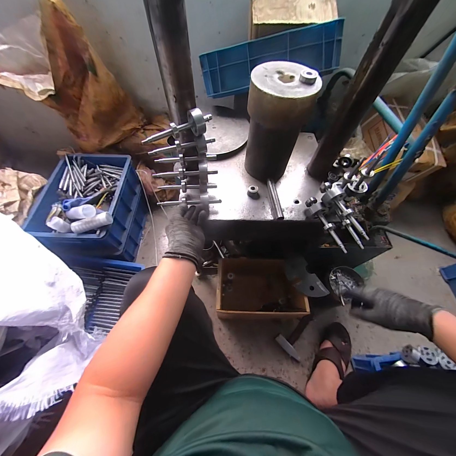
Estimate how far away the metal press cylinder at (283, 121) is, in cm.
51.2
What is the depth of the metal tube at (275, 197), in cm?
56.1
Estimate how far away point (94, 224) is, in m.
0.654
